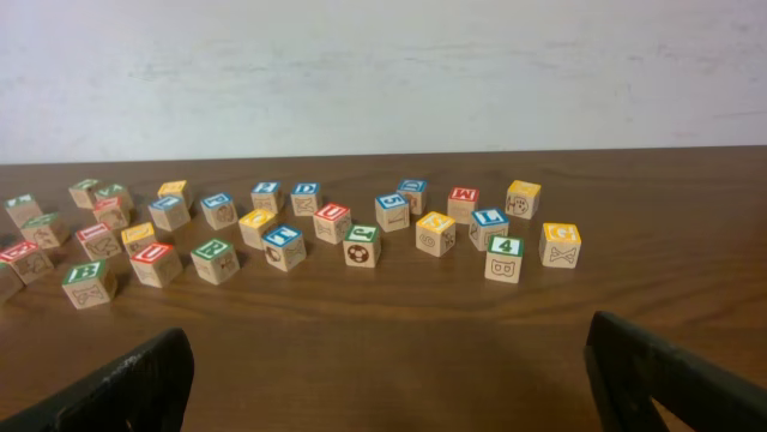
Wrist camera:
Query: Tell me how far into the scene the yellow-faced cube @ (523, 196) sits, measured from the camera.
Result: approx. 0.430 meters
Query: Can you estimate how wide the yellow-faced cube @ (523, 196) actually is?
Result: approx. 0.034 meters
